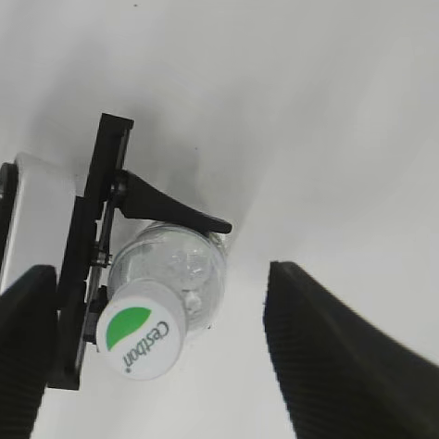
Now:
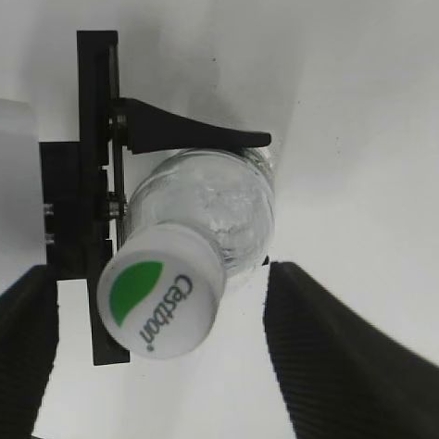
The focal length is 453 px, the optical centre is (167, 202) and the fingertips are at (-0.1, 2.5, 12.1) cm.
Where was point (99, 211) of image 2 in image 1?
[90, 257]
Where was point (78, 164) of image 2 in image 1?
[81, 216]
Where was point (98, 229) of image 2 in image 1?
[84, 271]
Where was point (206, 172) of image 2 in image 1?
[180, 246]
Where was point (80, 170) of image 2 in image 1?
[81, 221]
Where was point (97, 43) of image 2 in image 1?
[116, 126]
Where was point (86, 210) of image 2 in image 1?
[82, 255]
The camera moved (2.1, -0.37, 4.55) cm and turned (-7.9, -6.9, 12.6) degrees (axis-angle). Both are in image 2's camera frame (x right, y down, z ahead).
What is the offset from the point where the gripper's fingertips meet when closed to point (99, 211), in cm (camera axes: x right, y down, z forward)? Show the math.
In image 1: (90, 257)
Lens distortion: small
Corrected for the turn = (90, 257) rotated by (7.9, 6.9, -12.6) degrees = (152, 204)
Disparity in x = 152 - 99 = 53 px
Pixels from centre = 152 - 167 = -15 px
Depth = (focal length × move right - pixels from centre × move ahead) / disparity = (453 × 2.1 - (-15) × 4.55) / 53 = (951.3 - (-68.25)) / 53 = 1019.55 / 53 = 19.2 cm
Right of the camera = (x - centre x) × depth / focal length = (99 - 167) × 19.2 / 453 = -2.9 cm
Down from the camera = (y - centre y) × depth / focal length = (211 - 202) × 19.2 / 453 = 0.4 cm
Offset = (right, down, depth) - fingertips = (-2.9, 0.4, 19.2) - (-0.1, 2.5, 12.1) = (-2.8, -2.1, 7.1) cm
Between the fingers? no
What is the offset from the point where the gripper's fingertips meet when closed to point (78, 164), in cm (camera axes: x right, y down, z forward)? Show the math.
In image 1: (81, 216)
Lens distortion: small
Corrected for the turn = (81, 216) rotated by (7.9, 6.9, -12.6) degrees = (134, 166)
Disparity in x = 134 - 78 = 56 px
Pixels from centre = 134 - 167 = -33 px
Depth = (focal length × move right - pixels from centre × move ahead) / disparity = (453 × 2.1 - (-33) × 4.55) / 56 = (951.3 - (-150.15)) / 56 = 1101.45 / 56 = 19.7 cm
Right of the camera = (x - centre x) × depth / focal length = (78 - 167) × 19.7 / 453 = -3.9 cm
Down from the camera = (y - centre y) × depth / focal length = (164 - 202) × 19.7 / 453 = -1.7 cm
Offset = (right, down, depth) - fingertips = (-3.9, -1.7, 19.7) - (-0.1, 2.5, 12.1) = (-3.8, -4.2, 7.6) cm
Between the fingers? no
